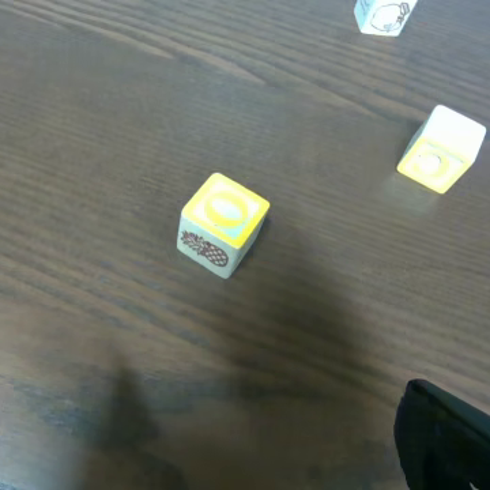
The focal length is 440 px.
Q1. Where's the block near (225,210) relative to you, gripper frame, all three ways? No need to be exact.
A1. right by 15 mm, up by 2 mm, forward by 108 mm

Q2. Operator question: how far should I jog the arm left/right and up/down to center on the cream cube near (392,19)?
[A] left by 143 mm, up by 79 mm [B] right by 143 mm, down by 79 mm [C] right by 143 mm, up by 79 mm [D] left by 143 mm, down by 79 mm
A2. [C] right by 143 mm, up by 79 mm

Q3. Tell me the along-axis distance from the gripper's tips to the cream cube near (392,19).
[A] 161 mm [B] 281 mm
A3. [B] 281 mm

